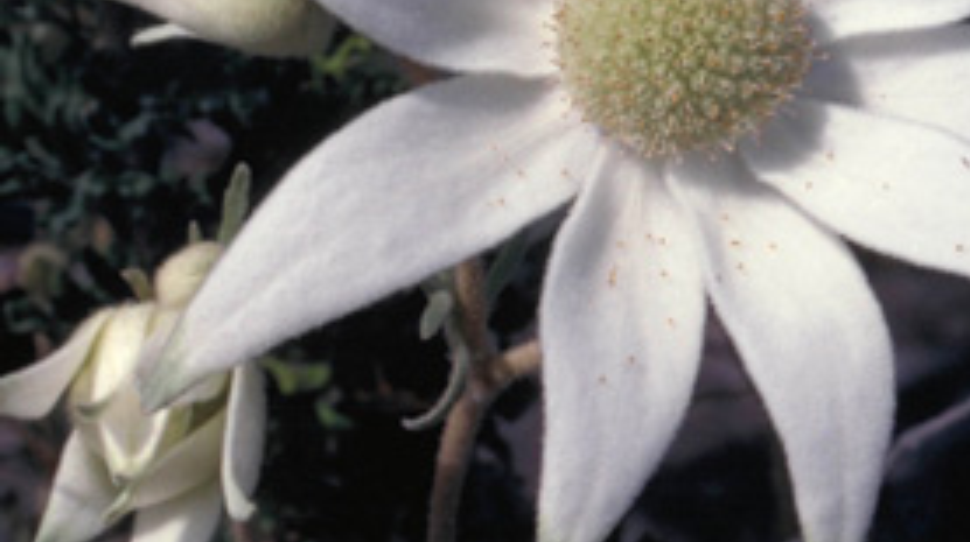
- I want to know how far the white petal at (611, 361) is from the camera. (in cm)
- Roughly 15.7 centimeters from the viewpoint.
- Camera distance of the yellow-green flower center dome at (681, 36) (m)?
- Maybe 0.174 meters.
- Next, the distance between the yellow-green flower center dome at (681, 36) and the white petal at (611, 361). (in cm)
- ~2.5 centimeters
